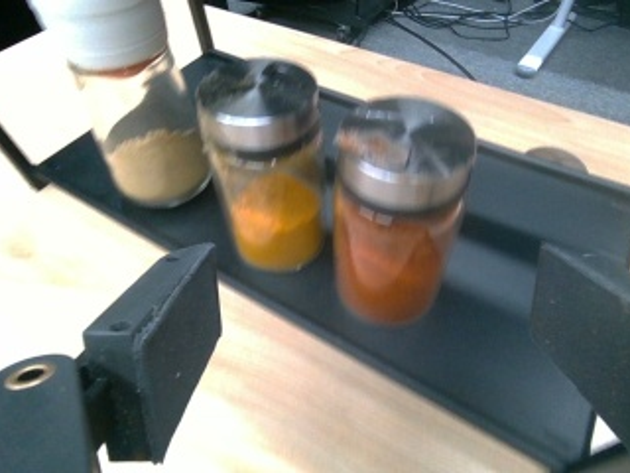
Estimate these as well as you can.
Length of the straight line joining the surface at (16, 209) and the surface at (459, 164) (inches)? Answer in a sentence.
The actual distance between the surface at (16, 209) and the surface at (459, 164) is close to 12.2 inches.
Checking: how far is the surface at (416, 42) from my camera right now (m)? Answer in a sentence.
The distance between the lens and the surface at (416, 42) is 2.276 metres.
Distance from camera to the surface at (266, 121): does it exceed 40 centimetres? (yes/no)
No
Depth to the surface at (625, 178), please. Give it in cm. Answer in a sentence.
In camera coordinates, the surface at (625, 178) has a depth of 31.6 centimetres.
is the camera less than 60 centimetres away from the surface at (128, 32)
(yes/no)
Yes
